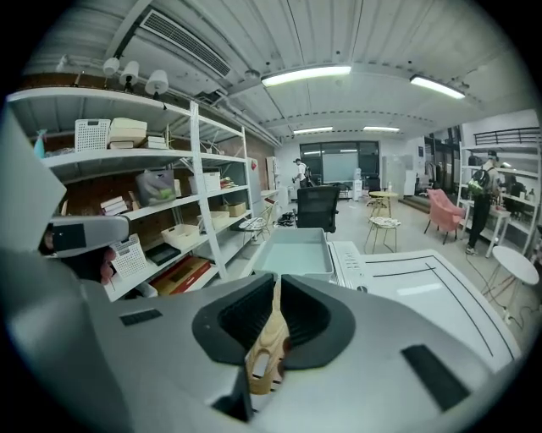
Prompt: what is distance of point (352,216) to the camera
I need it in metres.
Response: 3.08 m.

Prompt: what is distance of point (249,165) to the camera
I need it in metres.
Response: 2.22 m.

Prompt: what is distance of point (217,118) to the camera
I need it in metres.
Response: 2.19 m.

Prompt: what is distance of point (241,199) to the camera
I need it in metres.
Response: 2.28 m.

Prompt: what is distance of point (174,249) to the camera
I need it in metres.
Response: 0.91 m.

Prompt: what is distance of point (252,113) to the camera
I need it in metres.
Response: 2.95 m.

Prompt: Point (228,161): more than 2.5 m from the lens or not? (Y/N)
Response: N

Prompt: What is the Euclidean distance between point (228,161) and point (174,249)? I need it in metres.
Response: Approximately 1.43 m.

